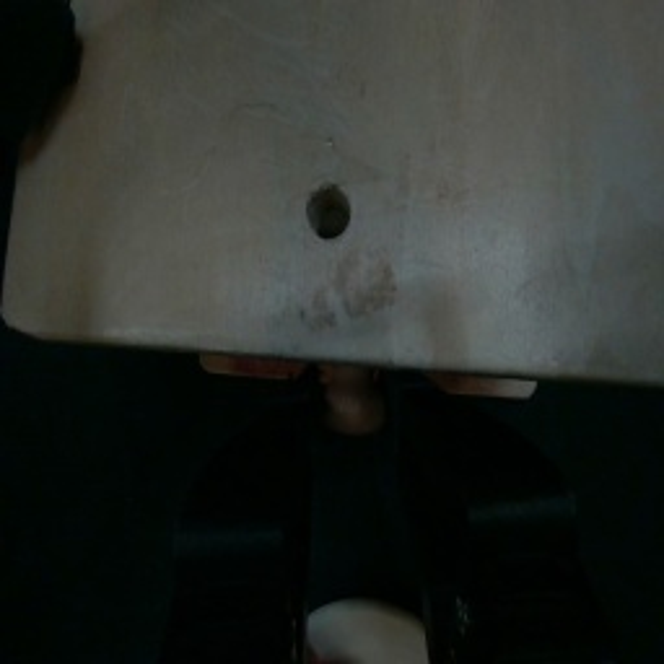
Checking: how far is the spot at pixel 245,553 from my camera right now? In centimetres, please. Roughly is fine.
7 centimetres, roughly.
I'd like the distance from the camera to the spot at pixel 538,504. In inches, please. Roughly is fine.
Somewhere near 3 inches.
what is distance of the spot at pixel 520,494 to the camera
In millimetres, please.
It's 73 millimetres away.
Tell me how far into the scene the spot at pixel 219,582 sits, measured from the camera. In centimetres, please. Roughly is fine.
Close to 7 centimetres.
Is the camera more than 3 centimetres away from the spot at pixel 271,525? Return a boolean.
True
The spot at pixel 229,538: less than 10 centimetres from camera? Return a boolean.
True
